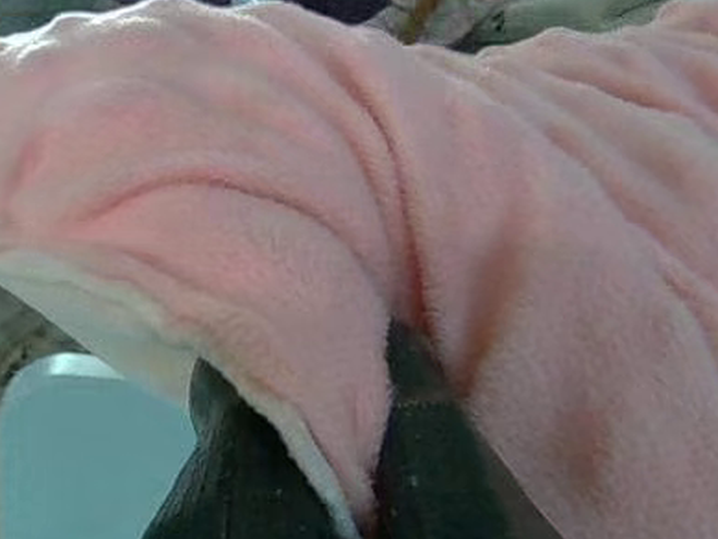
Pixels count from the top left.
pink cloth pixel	column 508, row 240
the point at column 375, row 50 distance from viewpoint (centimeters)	11.9
